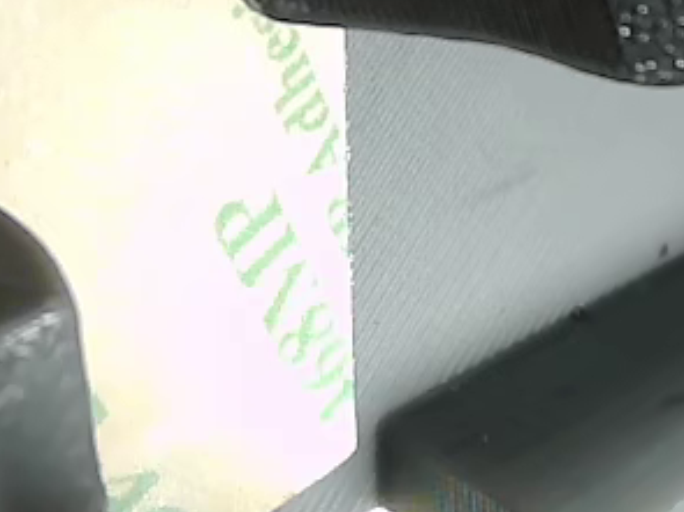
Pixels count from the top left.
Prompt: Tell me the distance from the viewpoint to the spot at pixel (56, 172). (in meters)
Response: Somewhere near 0.093 m.

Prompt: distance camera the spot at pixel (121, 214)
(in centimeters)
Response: Around 9.7 cm.

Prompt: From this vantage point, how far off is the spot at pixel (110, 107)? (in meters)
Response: Looks like 0.093 m.

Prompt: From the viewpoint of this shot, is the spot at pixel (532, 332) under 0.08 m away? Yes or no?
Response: no

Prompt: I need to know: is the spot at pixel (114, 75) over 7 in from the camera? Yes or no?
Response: no

